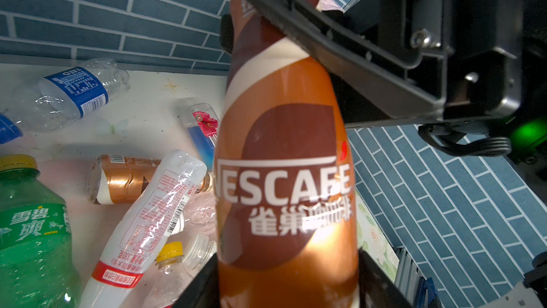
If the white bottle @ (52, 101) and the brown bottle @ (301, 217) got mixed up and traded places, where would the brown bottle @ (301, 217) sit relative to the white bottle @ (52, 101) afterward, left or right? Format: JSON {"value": "left"}
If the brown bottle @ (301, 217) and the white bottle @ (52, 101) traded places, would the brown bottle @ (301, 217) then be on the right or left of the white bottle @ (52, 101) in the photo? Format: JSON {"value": "left"}
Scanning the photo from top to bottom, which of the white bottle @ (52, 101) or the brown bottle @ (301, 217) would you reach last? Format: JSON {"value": "the brown bottle"}
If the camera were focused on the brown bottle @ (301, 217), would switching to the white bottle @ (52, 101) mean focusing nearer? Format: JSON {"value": "no"}
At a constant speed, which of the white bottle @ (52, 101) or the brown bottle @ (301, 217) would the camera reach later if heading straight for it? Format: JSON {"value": "the white bottle"}
